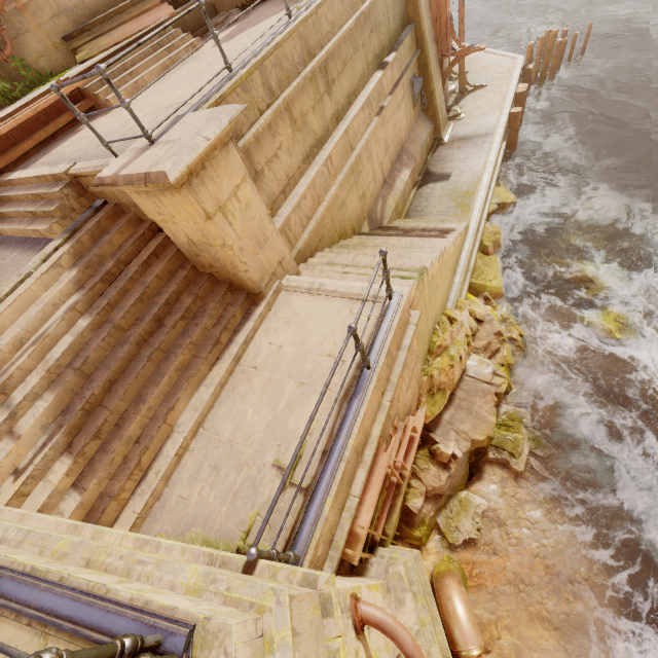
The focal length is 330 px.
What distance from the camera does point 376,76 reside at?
8.92 m

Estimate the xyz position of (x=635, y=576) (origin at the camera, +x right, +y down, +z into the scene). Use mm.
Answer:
(5717, 4606, 6129)

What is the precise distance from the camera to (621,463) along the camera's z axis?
7168mm

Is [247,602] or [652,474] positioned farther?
[652,474]

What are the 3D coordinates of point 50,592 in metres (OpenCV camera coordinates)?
(-1.63, 1.54, 1.92)

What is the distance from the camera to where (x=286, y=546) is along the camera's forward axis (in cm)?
345

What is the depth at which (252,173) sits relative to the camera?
5.77 meters

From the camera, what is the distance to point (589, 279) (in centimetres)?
958

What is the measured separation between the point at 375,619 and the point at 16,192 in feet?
28.3

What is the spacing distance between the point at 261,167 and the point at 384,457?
17.4 feet

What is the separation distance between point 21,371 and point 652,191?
17.9 meters

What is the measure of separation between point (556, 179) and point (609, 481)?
11.7 meters

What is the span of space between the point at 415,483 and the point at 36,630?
622 centimetres

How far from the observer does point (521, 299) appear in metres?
10.3

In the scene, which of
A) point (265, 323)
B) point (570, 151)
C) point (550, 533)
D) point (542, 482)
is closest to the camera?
point (265, 323)

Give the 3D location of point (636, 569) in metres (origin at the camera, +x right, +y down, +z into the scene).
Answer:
(5.79, 4.51, 6.19)

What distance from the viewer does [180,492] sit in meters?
4.20

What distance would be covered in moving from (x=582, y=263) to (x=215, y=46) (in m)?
11.8

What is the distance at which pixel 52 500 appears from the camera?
3.96 meters

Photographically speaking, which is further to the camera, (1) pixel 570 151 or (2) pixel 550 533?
(1) pixel 570 151

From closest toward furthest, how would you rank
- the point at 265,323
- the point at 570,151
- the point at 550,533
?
the point at 265,323
the point at 550,533
the point at 570,151

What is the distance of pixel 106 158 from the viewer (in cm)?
516

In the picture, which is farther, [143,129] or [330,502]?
[143,129]
